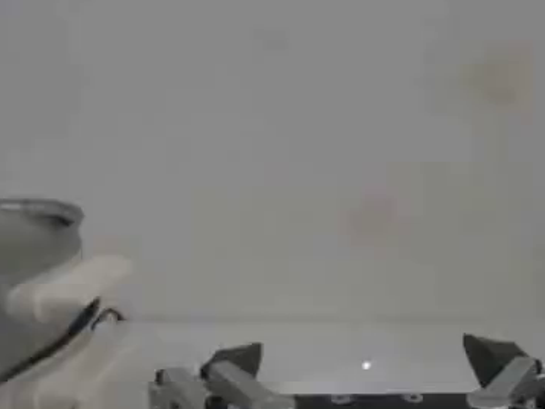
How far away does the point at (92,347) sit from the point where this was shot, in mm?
371 millimeters
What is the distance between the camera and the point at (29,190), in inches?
28.9 inches
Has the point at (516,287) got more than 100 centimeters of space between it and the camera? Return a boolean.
false
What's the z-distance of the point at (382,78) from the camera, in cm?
62.2 centimeters
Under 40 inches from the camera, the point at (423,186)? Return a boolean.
true
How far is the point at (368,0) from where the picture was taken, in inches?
24.0 inches
